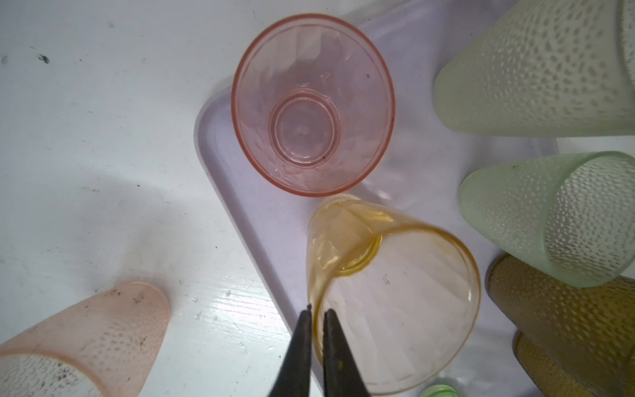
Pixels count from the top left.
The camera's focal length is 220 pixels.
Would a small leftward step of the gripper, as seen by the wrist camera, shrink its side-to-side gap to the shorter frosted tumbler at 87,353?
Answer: yes
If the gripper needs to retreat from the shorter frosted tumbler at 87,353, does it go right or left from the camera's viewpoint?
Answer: right
